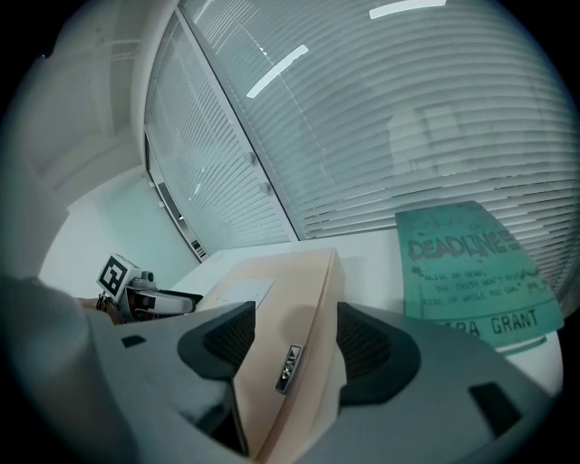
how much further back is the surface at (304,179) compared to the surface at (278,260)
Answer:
11.3 cm.
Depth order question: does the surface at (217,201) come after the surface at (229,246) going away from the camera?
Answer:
No
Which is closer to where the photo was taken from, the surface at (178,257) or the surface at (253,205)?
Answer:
The surface at (253,205) is nearer.
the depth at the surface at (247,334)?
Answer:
Around 8.0 cm.
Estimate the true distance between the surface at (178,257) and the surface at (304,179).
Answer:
Looks like 216.7 cm.
